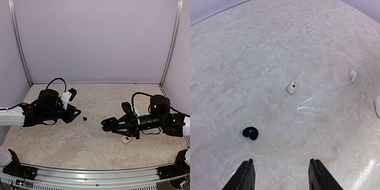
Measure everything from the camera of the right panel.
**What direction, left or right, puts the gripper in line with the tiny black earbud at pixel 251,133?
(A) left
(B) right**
A

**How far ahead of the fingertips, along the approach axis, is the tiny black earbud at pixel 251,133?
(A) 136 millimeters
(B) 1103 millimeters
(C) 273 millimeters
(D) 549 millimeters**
A

